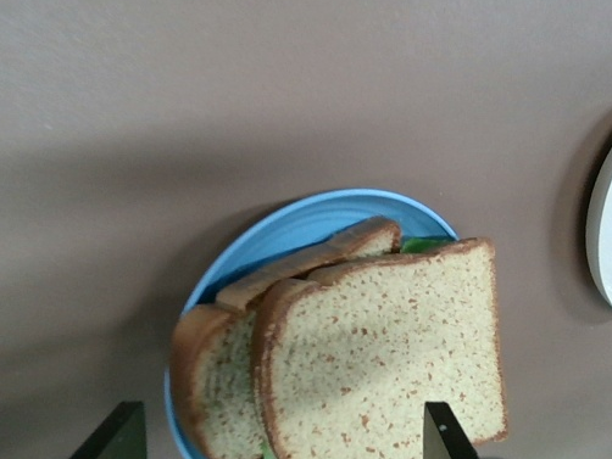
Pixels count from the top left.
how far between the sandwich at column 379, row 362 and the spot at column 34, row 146 About 19 cm apart.
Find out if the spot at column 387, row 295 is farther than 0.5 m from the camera no
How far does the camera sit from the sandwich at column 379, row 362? Approximately 23 cm.
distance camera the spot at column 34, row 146 21 cm.
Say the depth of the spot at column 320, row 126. The spot at column 320, row 126 sits about 26 cm away.
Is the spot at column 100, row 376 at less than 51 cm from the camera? yes
